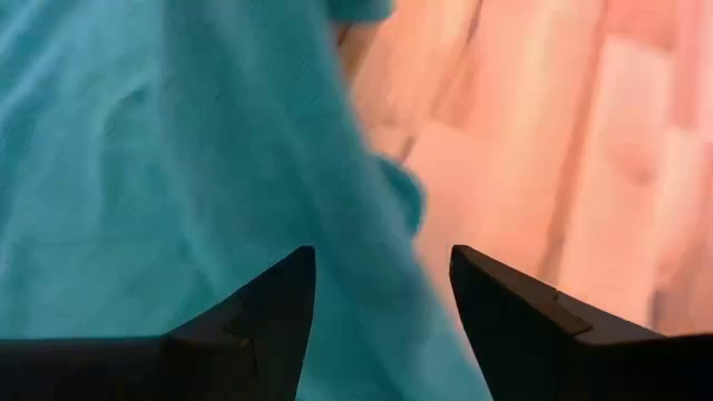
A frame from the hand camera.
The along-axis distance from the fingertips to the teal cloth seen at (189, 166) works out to 6.9 centimetres.
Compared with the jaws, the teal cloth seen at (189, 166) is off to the left.
